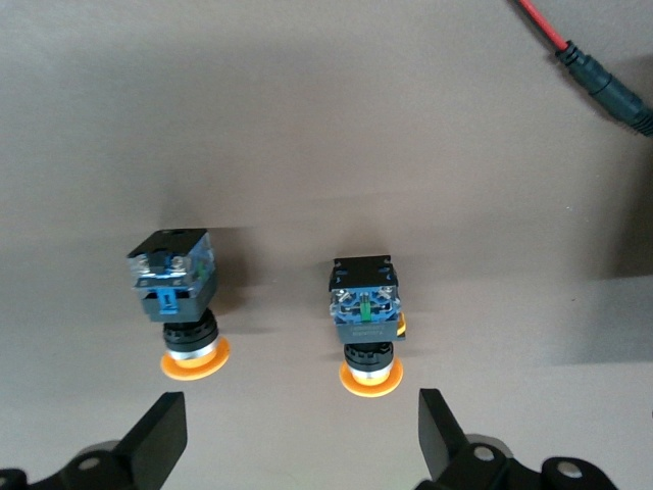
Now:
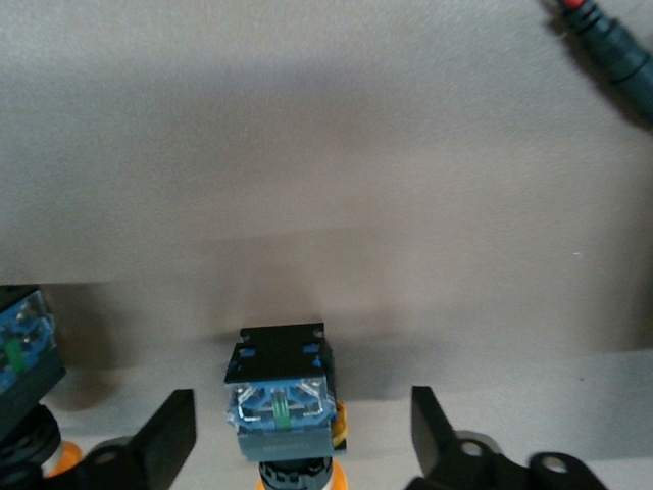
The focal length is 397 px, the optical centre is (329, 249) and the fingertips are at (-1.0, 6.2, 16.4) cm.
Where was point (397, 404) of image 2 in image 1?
[437, 315]
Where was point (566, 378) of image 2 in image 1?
[562, 299]
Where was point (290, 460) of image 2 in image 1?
[368, 343]
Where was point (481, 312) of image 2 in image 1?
[499, 249]
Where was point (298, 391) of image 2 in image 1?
[377, 295]
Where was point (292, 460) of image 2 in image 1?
[369, 343]
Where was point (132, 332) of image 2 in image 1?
[262, 260]
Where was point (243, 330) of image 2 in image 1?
[336, 259]
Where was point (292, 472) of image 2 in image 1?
[369, 351]
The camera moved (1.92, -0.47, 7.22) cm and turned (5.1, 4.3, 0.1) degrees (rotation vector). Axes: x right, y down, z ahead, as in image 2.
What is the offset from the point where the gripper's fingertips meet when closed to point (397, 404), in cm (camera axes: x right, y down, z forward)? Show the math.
In image 1: (437, 315)
Lens distortion: small
With the camera's turn undone = (437, 315) rotated by (-5.1, -4.3, -0.1) degrees = (407, 350)
Disparity in y = 350 − 404 = -54 px
Pixels from centre = 350 − 249 = 101 px
Depth = (focal length × move down − pixels from centre × move ahead) / disparity = (397 × (-0.47) − 101 × 7.22) / (-54) = (-186.59 − 729.22) / (-54) = -915.81 / (-54) = 17.0 cm
Right of the camera = (x − centre x) × depth / focal length = (397 − 329) × 17.0 / 397 = 2.9 cm
Down from the camera = (y − centre y) × depth / focal length = (404 − 249) × 17.0 / 397 = 6.6 cm
Offset = (right, down, depth) − fingertips = (2.9, 6.6, 17.0) − (-1.0, 6.2, 16.4) = (3.9, 0.4, 0.6) cm
If I closed now, would that point be between the fingertips? maybe
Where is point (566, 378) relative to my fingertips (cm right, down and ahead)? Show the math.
In image 1: (562, 299)
Lens distortion: small
With the camera's turn undone = (562, 299) rotated by (-5.1, -4.3, -0.1) degrees = (527, 332)
Disparity in y = 332 − 378 = -46 px
Pixels from centre = 332 − 249 = 83 px
Depth = (focal length × move down − pixels from centre × move ahead) / disparity = (397 × (-0.47) − 83 × 7.22) / (-46) = (-186.59 − 599.26) / (-46) = -785.85 / (-46) = 17.1 cm
Right of the camera = (x − centre x) × depth / focal length = (566 − 329) × 17.1 / 397 = 10.2 cm
Down from the camera = (y − centre y) × depth / focal length = (378 − 249) × 17.1 / 397 = 5.6 cm
Offset = (right, down, depth) − fingertips = (10.2, 5.6, 17.1) − (-1.0, 6.2, 16.4) = (11.2, -0.6, 0.7) cm
If I closed now, would that point be between the fingertips? no
